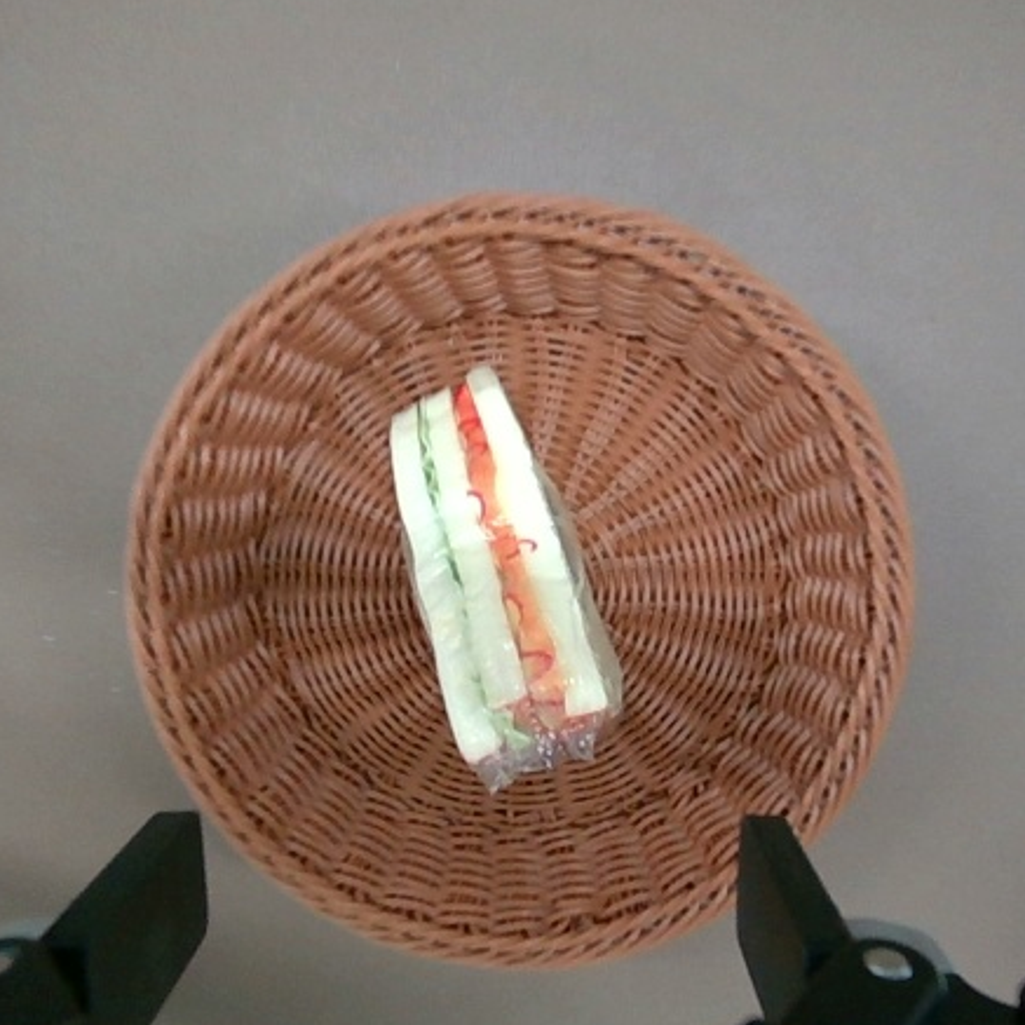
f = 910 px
Find the true width of the round reddish-brown basket. Use cm. Reply in plain English.
Answer:
Side to side, the width of the round reddish-brown basket is about 29.0 cm.
Say the depth of the round reddish-brown basket. Use cm. Reply in plain English.
Answer:
The round reddish-brown basket lies at roughly 37.4 cm from the camera.
Taking depth into account, what's the distance between the sandwich at (496,599) and the round reddish-brown basket at (238,669)? Use cm. Reply in plain English.
Answer:
The estimated distance from the round reddish-brown basket to the sandwich is 14.8 cm.
distance from camera to the sandwich? Use cm. Reply in plain English.
Answer:
The sandwich is at a depth of 28.3 cm.
